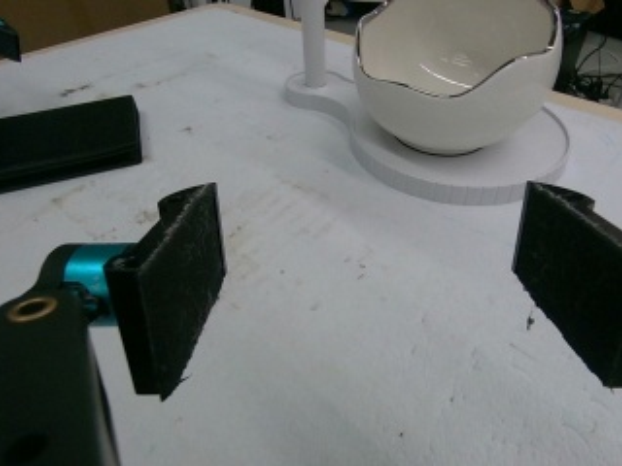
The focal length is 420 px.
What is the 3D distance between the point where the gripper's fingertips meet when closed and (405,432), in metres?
0.091

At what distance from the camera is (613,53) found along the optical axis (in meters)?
2.084

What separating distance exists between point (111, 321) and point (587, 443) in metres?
0.178

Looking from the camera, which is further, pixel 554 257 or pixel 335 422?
pixel 335 422

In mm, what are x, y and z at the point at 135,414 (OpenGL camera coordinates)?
(-73, -76, -180)

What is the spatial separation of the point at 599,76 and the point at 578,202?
2261 millimetres

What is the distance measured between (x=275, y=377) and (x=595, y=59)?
2490 millimetres

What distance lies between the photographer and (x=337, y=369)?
7.35 inches

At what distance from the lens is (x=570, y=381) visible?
0.180 metres

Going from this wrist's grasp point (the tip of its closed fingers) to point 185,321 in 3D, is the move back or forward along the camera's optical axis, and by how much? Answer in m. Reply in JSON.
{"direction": "back", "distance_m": 0.021}

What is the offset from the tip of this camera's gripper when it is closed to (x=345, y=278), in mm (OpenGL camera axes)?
(3, -16, -117)

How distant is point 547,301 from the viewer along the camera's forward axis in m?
0.099

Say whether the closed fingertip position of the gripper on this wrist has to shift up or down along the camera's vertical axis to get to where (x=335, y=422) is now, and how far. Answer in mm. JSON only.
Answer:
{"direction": "down", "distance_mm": 68}

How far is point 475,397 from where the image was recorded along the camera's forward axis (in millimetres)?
176

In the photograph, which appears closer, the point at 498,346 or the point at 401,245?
the point at 498,346

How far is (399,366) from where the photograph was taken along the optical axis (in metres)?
0.187

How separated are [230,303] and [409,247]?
0.107 metres

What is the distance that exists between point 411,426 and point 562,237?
0.108 meters

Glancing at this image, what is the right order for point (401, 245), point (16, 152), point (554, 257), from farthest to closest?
point (16, 152)
point (401, 245)
point (554, 257)

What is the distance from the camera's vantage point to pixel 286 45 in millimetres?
513

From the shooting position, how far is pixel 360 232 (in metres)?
0.259

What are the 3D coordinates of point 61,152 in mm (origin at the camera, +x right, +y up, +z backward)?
(-182, 59, -318)

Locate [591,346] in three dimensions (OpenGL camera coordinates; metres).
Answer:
(0.058, -0.024, -0.084)

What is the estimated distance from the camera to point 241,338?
20.3 cm

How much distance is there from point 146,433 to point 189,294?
113mm

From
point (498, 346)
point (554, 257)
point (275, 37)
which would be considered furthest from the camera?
point (275, 37)

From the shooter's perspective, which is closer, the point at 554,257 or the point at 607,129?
the point at 554,257
